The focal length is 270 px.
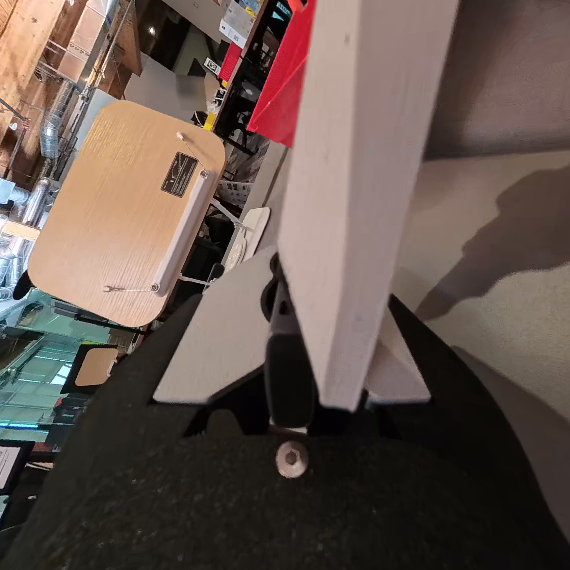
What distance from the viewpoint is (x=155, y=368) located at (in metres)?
0.072

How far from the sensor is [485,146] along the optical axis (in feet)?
0.134

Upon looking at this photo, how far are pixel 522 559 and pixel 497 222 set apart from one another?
0.160 metres

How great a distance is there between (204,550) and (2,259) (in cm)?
617.8

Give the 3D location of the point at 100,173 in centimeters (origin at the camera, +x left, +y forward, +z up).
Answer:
(30.1, 45.3, 18.7)

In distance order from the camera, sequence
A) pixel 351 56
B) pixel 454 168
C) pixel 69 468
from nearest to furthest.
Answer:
pixel 351 56 → pixel 69 468 → pixel 454 168

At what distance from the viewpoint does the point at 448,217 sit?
177mm

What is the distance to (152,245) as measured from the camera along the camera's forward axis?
44.5 cm

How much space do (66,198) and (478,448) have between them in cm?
59.0

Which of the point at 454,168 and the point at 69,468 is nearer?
the point at 69,468

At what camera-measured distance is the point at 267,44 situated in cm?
467.6

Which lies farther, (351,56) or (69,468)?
(69,468)

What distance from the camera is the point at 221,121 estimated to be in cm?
381.7

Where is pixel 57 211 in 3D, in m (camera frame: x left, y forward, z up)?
(0.368, 0.456, 0.123)

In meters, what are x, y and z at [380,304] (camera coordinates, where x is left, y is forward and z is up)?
(-0.014, 0.038, -0.003)

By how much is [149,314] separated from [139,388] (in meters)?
0.414

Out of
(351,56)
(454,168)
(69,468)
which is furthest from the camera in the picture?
(454,168)

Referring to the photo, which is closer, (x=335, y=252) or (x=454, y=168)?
(x=335, y=252)

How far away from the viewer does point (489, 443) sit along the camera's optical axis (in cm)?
5.5

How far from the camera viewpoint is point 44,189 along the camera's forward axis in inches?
167.15

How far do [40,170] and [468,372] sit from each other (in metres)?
6.547

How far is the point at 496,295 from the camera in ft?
0.455

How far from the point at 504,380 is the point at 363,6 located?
0.156 meters
